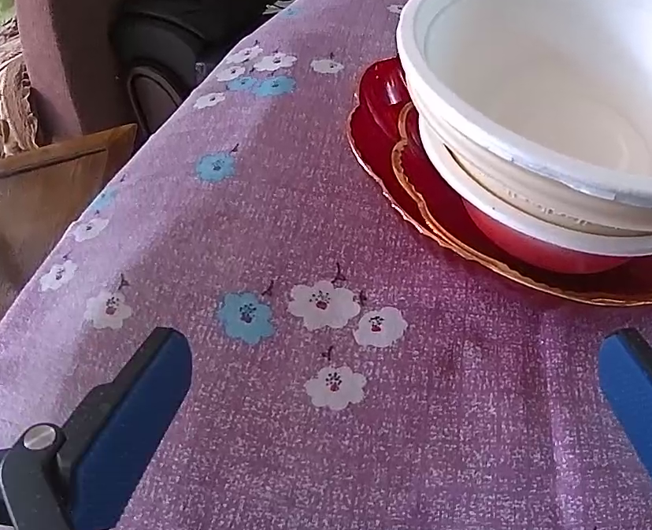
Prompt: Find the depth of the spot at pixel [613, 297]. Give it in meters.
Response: 0.149 meters.

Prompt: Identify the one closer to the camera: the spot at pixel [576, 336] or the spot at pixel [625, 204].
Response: The spot at pixel [625, 204].

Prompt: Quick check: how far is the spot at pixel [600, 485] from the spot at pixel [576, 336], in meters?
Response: 0.063 meters.

